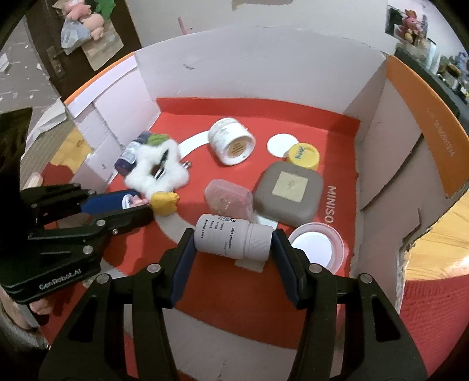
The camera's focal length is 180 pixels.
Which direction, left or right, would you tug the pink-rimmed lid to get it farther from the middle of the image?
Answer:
Right.
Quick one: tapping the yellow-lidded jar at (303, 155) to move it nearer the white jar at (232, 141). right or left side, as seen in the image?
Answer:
Right.
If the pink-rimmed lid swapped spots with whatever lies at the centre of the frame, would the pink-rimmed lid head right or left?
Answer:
Left.
